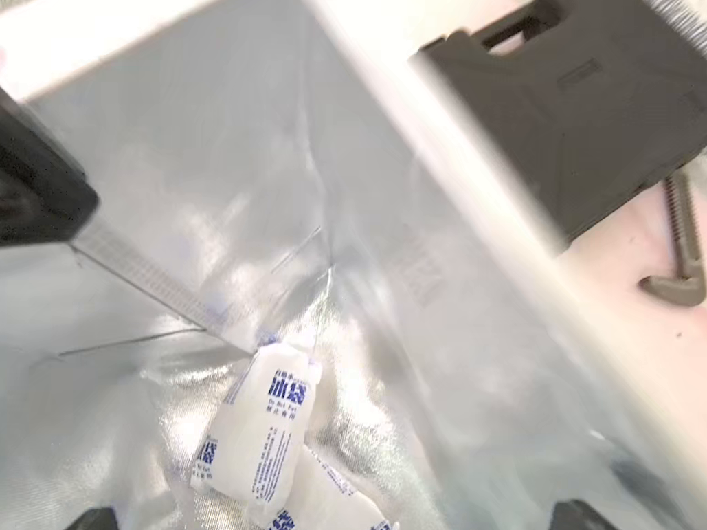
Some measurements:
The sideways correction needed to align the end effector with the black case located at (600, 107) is 21 cm to the right.
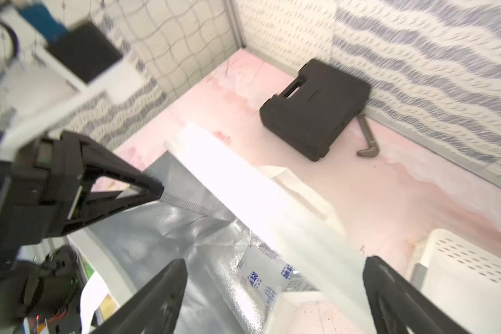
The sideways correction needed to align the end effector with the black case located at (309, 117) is 8 cm to the right.
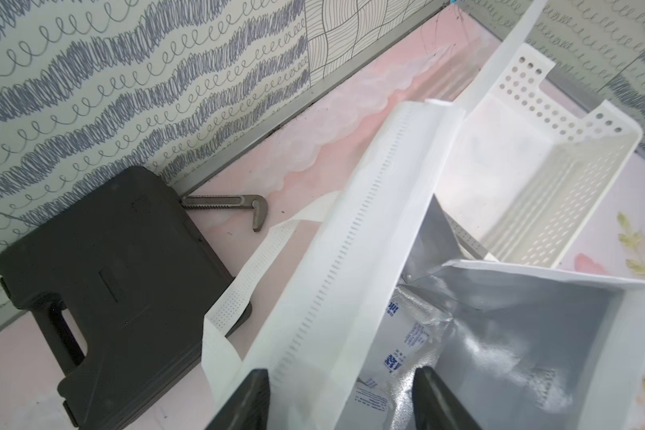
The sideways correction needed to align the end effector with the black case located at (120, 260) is 25 cm to the left.
